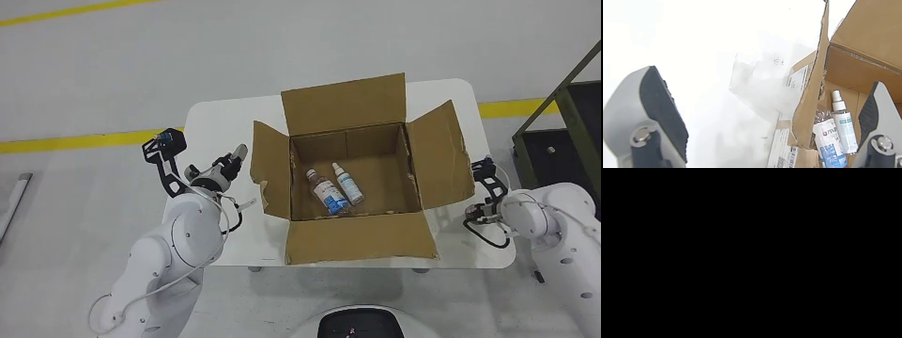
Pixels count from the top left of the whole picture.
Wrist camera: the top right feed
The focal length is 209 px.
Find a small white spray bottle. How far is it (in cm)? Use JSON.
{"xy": [843, 125], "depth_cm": 43.0}
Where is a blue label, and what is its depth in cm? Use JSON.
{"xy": [829, 148], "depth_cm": 38.3}
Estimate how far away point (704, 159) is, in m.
0.384
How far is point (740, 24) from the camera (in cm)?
45.9
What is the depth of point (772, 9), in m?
0.489
